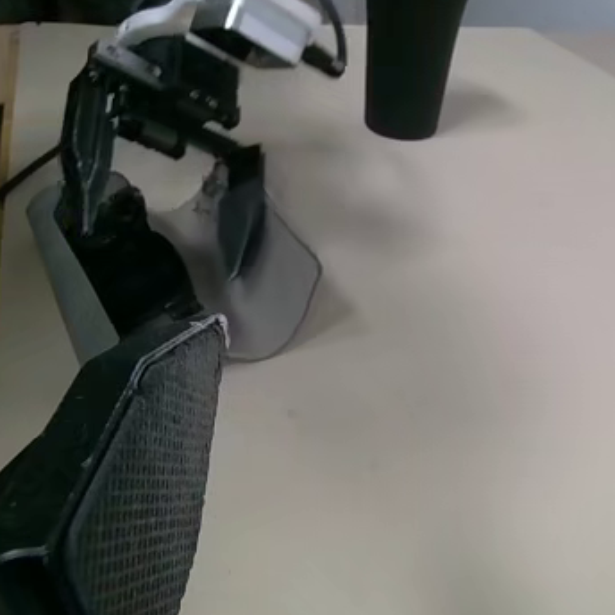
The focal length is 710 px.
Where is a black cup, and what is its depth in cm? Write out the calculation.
Pixel: (415, 52)
Edge pixels: (369, 52), (453, 52)
Apparent size = 453 − 369 = 84 px
Real size ≈ 6.6 cm
Depth = focal length × real size / apparent size = 710 × 6.6 / 84 = 55.8 cm
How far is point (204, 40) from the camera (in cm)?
31.0
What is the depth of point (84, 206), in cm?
31.4
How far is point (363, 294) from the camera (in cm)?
38.0
